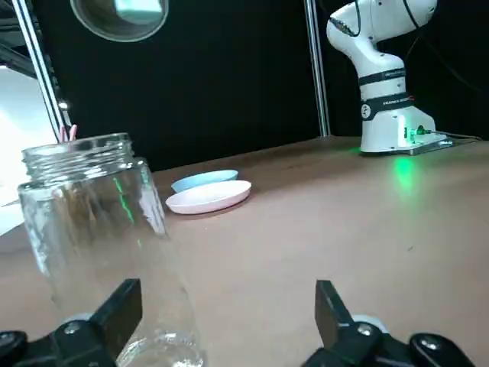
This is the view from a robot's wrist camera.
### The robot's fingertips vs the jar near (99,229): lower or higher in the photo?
The robot's fingertips are lower in the photo.

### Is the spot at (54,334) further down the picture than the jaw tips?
Yes.

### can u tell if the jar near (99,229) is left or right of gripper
The lateral correction needed for the jar near (99,229) is to the left.

